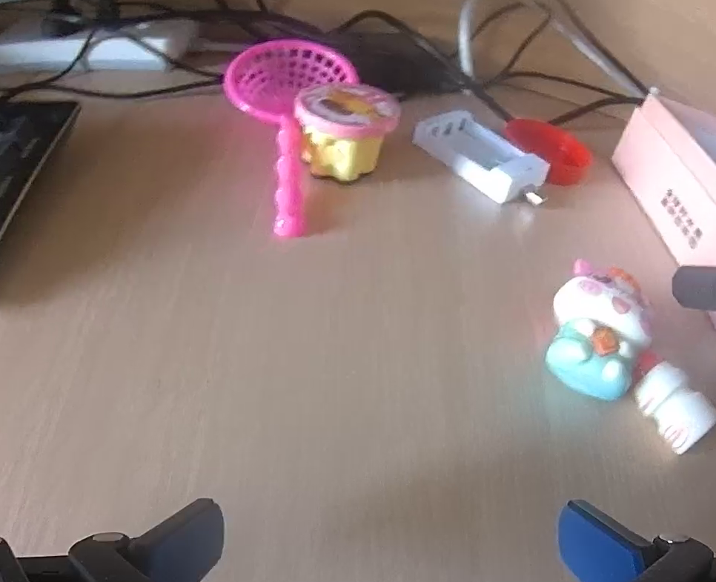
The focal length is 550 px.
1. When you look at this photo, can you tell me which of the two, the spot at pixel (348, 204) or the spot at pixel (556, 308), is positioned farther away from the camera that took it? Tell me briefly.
The spot at pixel (348, 204) is the more distant one.
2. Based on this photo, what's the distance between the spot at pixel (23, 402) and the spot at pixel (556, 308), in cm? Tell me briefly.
My estimate is 22.6 cm.
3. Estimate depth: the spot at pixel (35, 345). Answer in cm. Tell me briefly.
It's roughly 20.2 cm from the lens.
